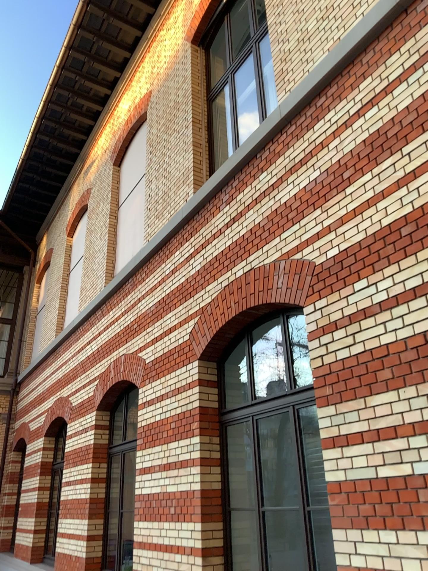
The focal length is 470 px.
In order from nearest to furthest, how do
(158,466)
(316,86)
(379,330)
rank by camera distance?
(379,330) → (316,86) → (158,466)

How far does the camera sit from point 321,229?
149 inches

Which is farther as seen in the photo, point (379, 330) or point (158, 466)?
point (158, 466)

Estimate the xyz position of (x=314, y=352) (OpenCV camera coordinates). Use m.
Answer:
(0.78, 0.56, 3.62)

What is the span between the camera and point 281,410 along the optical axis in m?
4.13

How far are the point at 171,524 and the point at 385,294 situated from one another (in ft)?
10.4

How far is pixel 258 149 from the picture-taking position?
4789 mm

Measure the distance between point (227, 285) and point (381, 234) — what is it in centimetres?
196

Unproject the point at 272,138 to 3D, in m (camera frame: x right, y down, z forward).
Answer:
(0.57, -1.38, 4.61)

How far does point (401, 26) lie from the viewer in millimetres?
3424

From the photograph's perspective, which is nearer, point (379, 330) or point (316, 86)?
point (379, 330)

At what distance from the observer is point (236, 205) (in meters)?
4.95

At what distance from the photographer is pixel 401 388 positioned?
2863 millimetres

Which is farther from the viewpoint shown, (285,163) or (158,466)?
(158,466)

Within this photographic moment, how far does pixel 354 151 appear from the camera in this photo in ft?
11.9

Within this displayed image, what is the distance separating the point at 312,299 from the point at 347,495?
1421 mm

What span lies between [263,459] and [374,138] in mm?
2835

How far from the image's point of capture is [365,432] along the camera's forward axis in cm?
301

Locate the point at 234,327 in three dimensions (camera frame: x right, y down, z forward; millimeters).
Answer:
(211, 486, 4754)

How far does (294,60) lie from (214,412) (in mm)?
3615

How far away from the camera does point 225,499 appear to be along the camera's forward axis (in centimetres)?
462

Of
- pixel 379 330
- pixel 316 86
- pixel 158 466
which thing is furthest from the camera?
pixel 158 466

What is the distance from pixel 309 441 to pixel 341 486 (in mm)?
691
